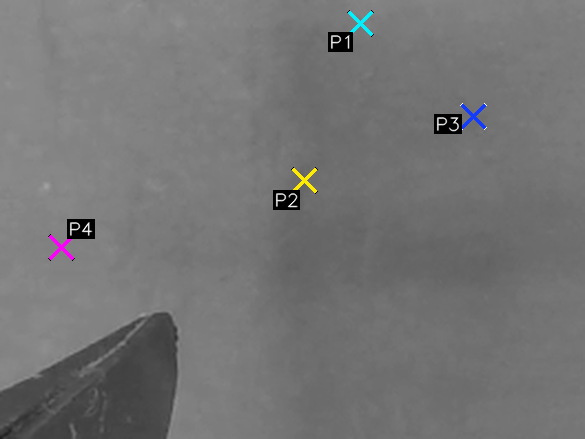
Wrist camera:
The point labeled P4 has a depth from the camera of 24 centimetres.
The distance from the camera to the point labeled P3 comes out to 22 centimetres.
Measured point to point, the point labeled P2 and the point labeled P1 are 4 centimetres apart.
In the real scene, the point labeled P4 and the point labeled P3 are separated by 11 centimetres, point to point.
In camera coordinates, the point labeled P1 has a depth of 22 centimetres.
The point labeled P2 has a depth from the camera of 23 centimetres.
